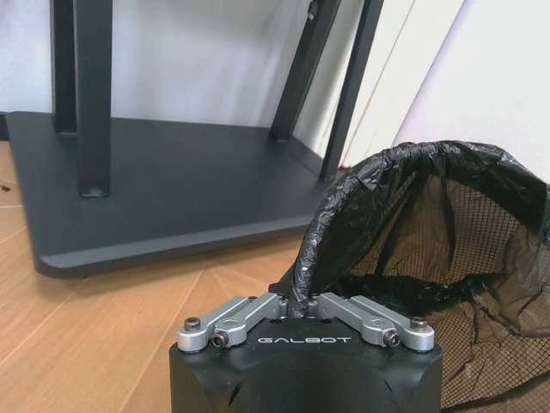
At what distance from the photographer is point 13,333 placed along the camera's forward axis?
0.393 meters

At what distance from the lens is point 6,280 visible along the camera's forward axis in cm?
44.4

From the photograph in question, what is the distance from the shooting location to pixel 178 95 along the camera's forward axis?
0.835 meters

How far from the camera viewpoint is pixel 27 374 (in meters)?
0.363

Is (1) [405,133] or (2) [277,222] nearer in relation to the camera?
(2) [277,222]

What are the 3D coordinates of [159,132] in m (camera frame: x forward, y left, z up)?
(0.765, 0.264, 0.173)

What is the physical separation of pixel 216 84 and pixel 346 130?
357 mm

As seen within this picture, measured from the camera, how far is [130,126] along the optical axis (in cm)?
74.0

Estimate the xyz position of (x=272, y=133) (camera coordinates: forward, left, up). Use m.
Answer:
(0.962, 0.008, 0.214)

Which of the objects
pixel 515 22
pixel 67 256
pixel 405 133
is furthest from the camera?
pixel 405 133

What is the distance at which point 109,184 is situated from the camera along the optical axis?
20.10 inches

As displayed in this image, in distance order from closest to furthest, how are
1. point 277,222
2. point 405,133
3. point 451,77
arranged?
1. point 277,222
2. point 451,77
3. point 405,133

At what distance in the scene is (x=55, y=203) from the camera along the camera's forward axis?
0.465m

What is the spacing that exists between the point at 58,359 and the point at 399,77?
1048 mm

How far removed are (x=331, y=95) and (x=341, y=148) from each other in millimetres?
201

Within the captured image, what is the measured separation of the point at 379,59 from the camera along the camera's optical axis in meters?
0.925

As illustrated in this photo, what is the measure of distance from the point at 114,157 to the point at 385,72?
0.767 meters

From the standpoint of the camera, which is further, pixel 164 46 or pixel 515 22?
pixel 515 22

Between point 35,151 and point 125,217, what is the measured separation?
21.3 centimetres

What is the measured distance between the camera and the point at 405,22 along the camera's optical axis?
0.899 meters

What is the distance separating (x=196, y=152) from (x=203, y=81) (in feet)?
0.737

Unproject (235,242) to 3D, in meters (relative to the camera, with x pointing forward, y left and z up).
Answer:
(0.557, 0.066, -0.054)

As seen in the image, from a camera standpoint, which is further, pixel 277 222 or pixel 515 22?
pixel 515 22
